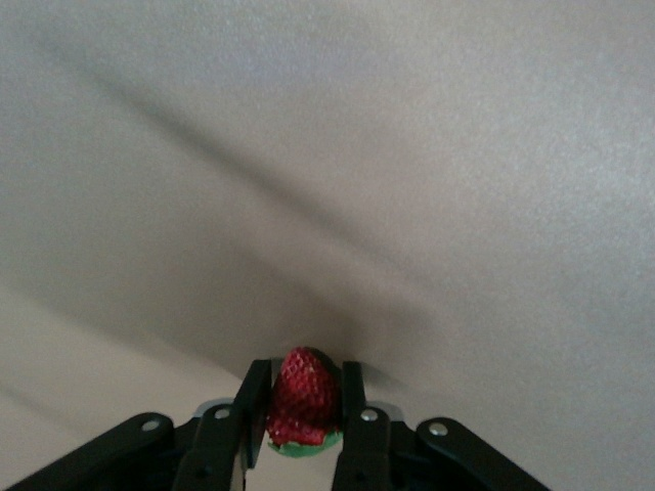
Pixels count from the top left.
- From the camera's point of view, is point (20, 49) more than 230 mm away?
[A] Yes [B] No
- [B]
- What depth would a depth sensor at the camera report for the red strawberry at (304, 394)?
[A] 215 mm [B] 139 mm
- [B]
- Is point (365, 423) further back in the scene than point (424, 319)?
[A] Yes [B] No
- [B]
